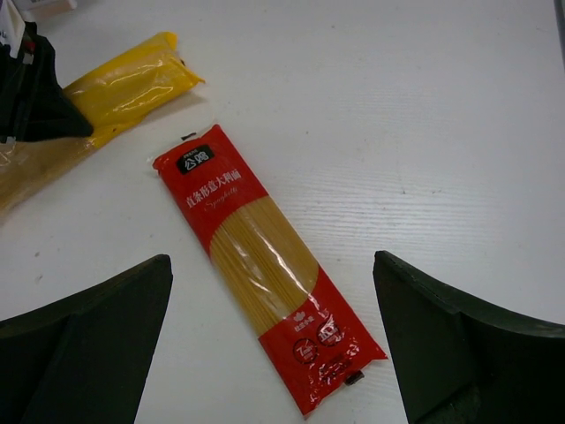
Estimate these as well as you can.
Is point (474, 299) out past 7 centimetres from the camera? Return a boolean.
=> true
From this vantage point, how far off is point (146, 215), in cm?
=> The camera is 38 centimetres from point (146, 215).
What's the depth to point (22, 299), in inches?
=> That's 14 inches.
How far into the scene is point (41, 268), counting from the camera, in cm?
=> The camera is 37 centimetres from point (41, 268).
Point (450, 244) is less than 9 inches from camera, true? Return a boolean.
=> false
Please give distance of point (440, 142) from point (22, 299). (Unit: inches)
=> About 19 inches apart.
